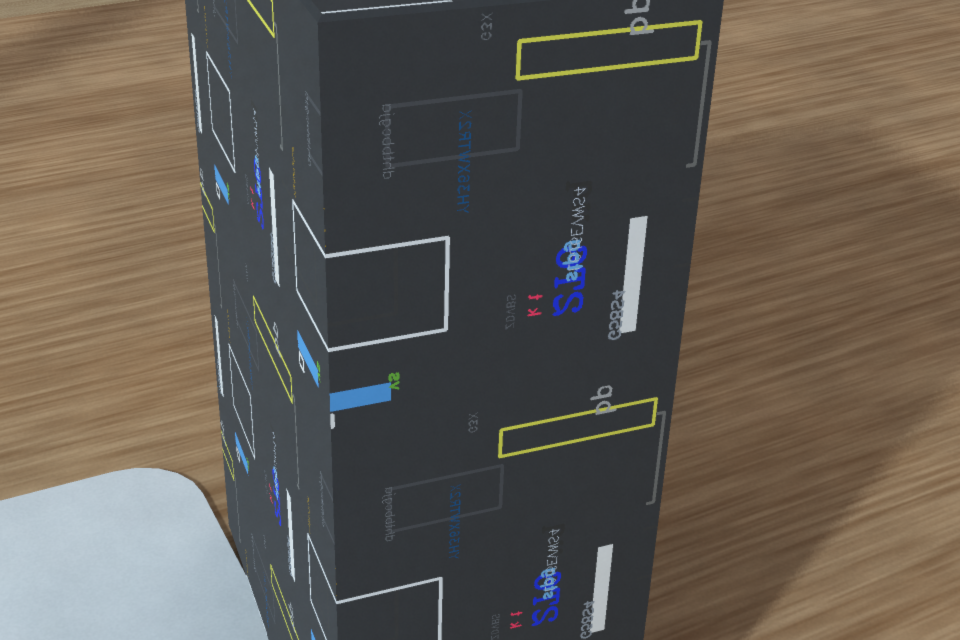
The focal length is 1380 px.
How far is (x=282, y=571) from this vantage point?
0.262m

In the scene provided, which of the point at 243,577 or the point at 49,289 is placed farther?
the point at 49,289

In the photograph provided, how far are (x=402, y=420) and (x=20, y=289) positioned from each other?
25.5 cm

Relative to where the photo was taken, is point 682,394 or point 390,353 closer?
point 390,353

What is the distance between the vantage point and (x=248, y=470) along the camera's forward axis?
282 mm

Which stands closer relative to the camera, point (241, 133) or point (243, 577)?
point (241, 133)

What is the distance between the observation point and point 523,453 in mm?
214

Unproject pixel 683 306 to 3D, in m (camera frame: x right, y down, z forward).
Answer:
(0.031, -0.002, 0.211)

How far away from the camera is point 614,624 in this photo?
243 mm

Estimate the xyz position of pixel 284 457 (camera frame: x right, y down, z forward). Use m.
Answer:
(-0.034, 0.024, 0.239)

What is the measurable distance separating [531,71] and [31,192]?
338 millimetres

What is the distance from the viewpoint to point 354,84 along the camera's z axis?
0.173m

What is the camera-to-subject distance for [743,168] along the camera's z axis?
511 mm

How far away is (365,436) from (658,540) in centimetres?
14.6

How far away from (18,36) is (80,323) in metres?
0.251

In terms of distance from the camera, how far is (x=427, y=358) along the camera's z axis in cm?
19.9

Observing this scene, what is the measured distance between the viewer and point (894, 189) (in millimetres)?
500

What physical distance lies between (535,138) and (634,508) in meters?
0.073

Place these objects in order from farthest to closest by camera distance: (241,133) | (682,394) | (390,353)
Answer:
(682,394) > (241,133) > (390,353)

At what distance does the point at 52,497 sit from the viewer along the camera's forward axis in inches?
13.17

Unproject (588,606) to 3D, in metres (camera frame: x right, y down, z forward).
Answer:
(0.019, 0.049, 0.238)

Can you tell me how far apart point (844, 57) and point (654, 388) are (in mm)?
438

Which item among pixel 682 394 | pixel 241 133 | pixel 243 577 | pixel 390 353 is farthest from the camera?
pixel 682 394
